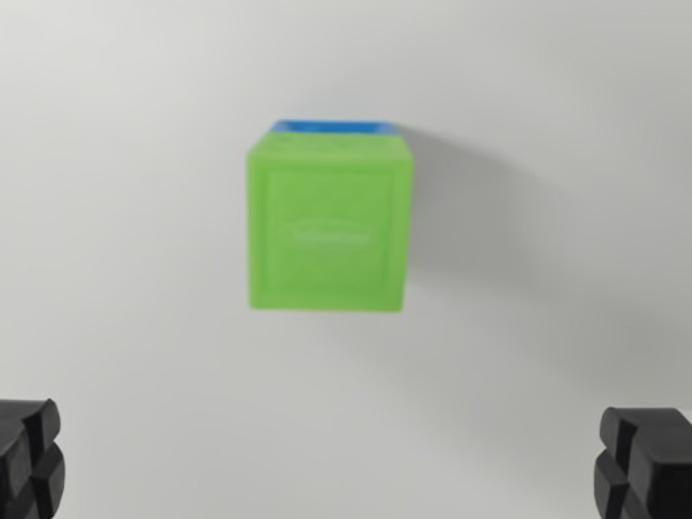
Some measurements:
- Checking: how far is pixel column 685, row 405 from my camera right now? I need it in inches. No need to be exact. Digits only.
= 14
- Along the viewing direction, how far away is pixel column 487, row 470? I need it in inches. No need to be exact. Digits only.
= 15
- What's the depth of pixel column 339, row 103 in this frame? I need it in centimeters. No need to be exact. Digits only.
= 31
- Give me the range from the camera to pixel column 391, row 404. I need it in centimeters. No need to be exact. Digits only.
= 36
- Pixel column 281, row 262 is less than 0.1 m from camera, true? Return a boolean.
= False
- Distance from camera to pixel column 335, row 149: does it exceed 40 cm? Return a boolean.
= False
